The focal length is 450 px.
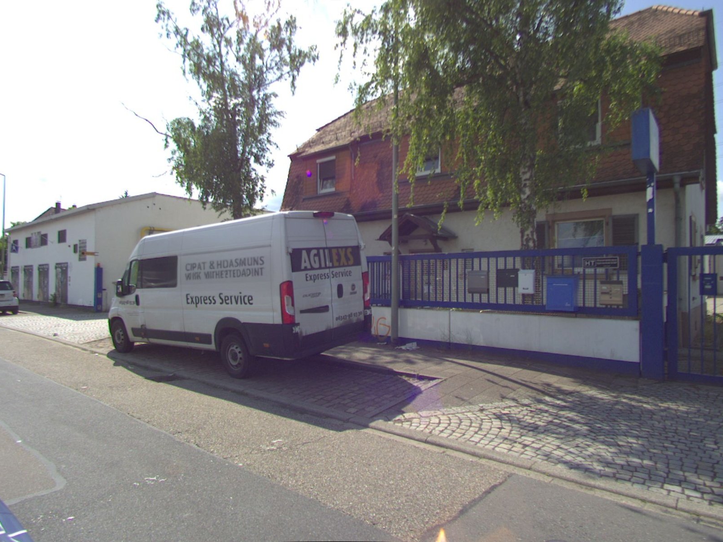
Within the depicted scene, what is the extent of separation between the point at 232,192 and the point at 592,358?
1077 centimetres

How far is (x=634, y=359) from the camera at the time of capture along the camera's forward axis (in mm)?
6913

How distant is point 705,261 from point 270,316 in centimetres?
620

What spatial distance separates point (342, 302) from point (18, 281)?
29.2m

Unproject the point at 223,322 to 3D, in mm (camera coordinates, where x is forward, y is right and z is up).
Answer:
(7048, -2191, -798)

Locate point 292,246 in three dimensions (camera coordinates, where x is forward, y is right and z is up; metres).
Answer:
(6.44, -1.00, 0.34)

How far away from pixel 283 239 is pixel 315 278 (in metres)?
0.82

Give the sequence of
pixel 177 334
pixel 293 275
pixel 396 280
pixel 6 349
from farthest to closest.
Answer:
pixel 6 349 > pixel 396 280 > pixel 177 334 > pixel 293 275

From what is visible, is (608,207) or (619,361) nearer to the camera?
(619,361)

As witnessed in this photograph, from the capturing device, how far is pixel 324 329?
6.91 metres

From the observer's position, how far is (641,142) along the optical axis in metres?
6.12

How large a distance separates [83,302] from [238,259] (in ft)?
58.6

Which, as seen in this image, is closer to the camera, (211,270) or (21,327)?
(211,270)

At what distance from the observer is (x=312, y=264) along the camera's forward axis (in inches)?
266

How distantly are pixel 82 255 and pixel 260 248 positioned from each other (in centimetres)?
1703

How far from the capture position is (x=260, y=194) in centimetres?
1515

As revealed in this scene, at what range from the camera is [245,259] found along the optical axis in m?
6.78

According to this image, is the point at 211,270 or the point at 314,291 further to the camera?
the point at 211,270

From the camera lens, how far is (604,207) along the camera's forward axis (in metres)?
11.3

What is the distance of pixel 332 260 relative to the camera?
7.09 meters

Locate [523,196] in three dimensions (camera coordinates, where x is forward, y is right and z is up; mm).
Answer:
(8862, 3107, 1390)

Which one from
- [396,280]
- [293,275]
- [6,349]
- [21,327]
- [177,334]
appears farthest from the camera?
[21,327]

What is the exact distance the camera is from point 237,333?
7.42 m
